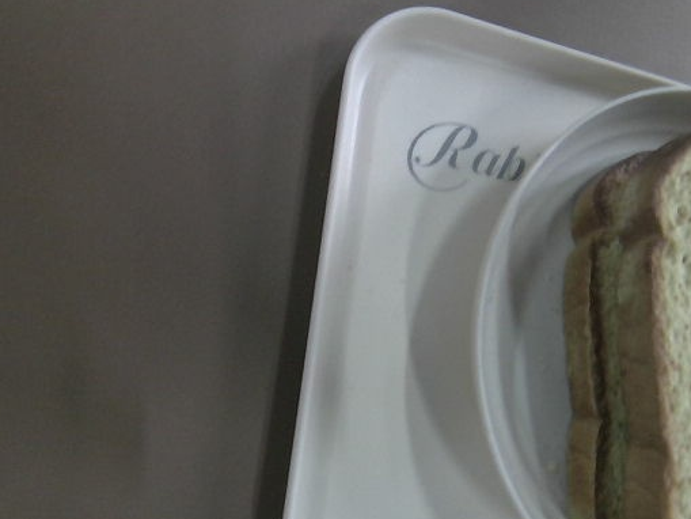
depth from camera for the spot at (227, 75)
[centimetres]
22 cm
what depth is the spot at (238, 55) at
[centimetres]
22 cm
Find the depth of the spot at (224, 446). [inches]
8 in
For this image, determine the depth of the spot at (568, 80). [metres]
0.25 m
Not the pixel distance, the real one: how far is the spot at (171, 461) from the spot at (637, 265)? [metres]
0.16 m
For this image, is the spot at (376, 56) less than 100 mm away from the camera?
No
